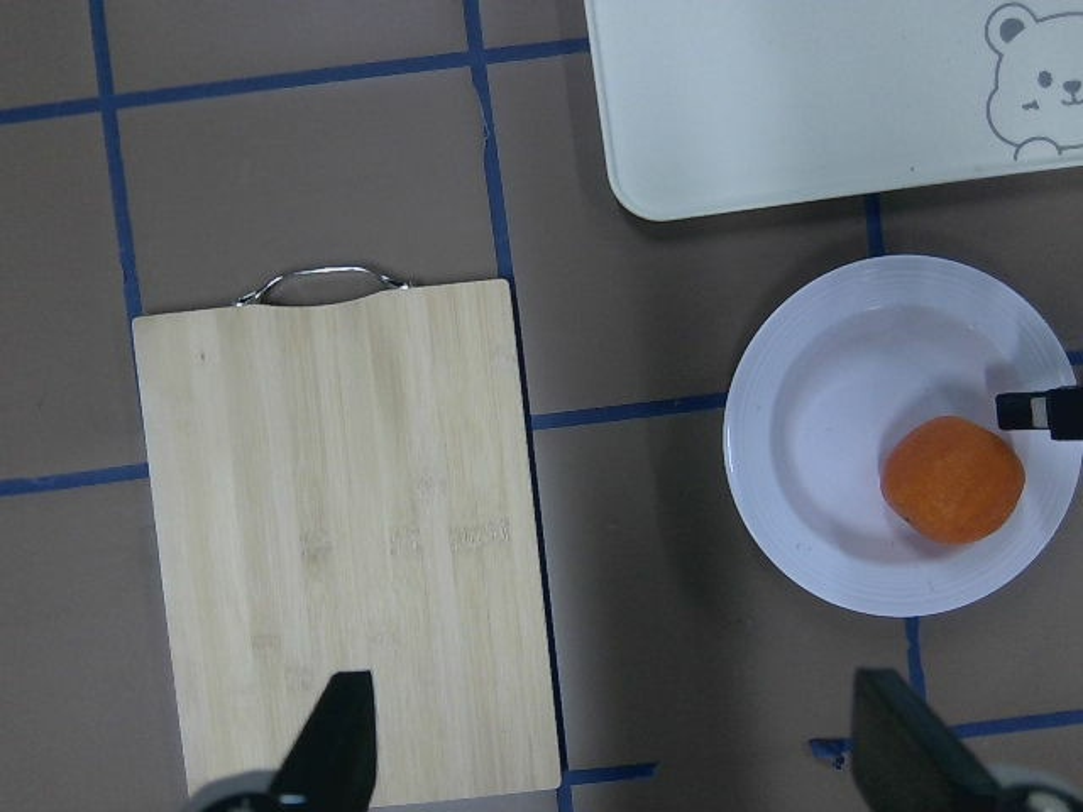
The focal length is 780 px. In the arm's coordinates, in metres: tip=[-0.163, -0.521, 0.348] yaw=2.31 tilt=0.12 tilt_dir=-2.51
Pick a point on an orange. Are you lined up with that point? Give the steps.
Orange: at (953, 477)
Going straight down, the gripper lands at: (563, 500)
Error right in the image: about 0.224 m
Error up in the image: about 0.014 m
Image right, in the arm's axes = (cos(yaw), sin(yaw)) = (cos(2.31), sin(2.31)) = (-0.674, 0.739)
Image up, in the arm's axes = (-sin(yaw), cos(yaw)) = (-0.739, -0.674)
Move = error right * image right + error up * image up = 0.224 * (-0.674, 0.739) + 0.014 * (-0.739, -0.674) = (-0.161, 0.156) m
New position = tip + move = (-0.163, -0.521) + (-0.161, 0.156) = (-0.324, -0.365) m
Distance to move = sqrt((-0.161)^2 + 0.156^2) = 0.224 m
Lined up (within 0.02 m)? 0.224 >= 0.02, so no
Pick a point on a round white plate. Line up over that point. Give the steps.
Round white plate: at (892, 342)
Going straight down, the gripper lands at: (563, 500)
Error right in the image: about 0.210 m
Error up in the image: about 0.097 m
Image right, in the arm's axes = (cos(yaw), sin(yaw)) = (cos(2.31), sin(2.31)) = (-0.674, 0.739)
Image up, in the arm's axes = (-sin(yaw), cos(yaw)) = (-0.739, -0.674)
Move = error right * image right + error up * image up = 0.210 * (-0.674, 0.739) + 0.097 * (-0.739, -0.674) = (-0.213, 0.090) m
New position = tip + move = (-0.163, -0.521) + (-0.213, 0.090) = (-0.376, -0.431) m
Distance to move = sqrt((-0.213)^2 + 0.090^2) = 0.231 m
Lined up already (within 0.02 m)? 0.231 >= 0.02, so no
